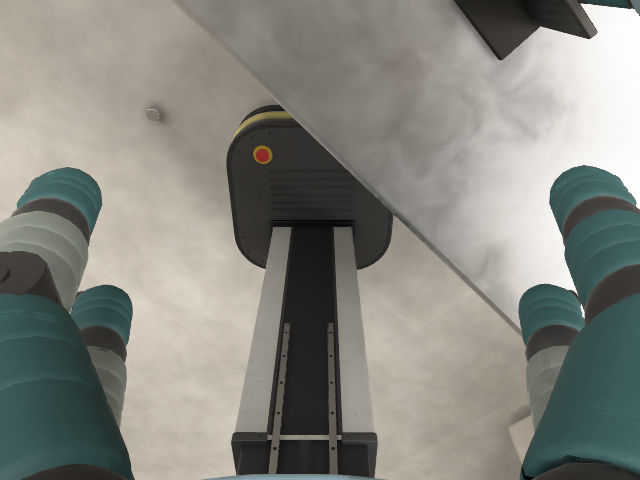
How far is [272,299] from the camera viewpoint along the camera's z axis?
3.093 feet

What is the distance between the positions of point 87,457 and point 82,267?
53mm

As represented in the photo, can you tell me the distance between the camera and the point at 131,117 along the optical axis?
4.357 feet

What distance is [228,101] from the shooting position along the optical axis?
1302mm

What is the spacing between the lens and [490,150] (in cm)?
48.9

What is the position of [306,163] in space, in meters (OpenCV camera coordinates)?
(-0.034, -0.193, 1.138)

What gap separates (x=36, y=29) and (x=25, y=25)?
0.028m

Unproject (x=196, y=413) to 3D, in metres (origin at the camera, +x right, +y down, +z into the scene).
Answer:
(-0.547, 0.769, 2.004)

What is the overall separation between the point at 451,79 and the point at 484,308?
1.391m

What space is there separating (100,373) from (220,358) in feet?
5.959

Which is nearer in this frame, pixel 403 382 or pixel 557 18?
pixel 557 18

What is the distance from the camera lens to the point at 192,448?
213.3 centimetres

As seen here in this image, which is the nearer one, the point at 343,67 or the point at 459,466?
the point at 343,67

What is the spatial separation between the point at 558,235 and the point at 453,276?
1.096 metres

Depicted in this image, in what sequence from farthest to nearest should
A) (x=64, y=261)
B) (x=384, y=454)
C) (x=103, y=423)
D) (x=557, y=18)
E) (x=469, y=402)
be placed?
(x=384, y=454)
(x=469, y=402)
(x=557, y=18)
(x=64, y=261)
(x=103, y=423)

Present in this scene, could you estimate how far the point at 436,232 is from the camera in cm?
54.2

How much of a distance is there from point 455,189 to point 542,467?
48.8 cm

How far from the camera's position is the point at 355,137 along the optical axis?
1.584ft

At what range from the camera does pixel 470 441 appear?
6.867 feet

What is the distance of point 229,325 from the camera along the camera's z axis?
1.739 meters

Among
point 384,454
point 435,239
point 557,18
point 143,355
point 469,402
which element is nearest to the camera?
point 557,18

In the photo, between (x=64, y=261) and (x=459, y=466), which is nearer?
(x=64, y=261)

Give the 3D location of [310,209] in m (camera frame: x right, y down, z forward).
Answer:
(-0.025, -0.081, 1.203)
